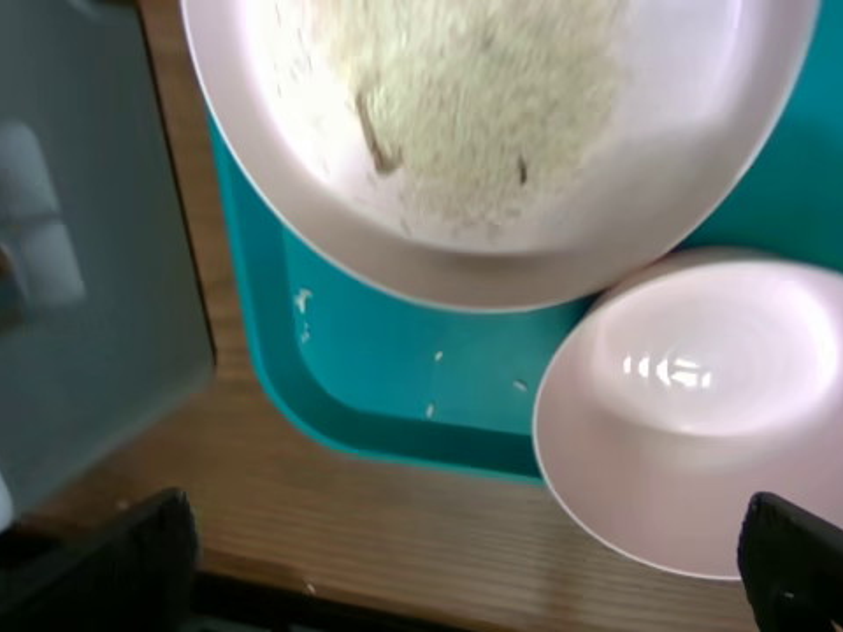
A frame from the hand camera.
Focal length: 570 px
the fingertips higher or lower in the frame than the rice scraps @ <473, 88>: lower
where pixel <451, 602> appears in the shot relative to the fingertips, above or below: below
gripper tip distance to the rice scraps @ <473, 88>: 144 mm
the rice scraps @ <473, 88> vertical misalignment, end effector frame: 61 mm up
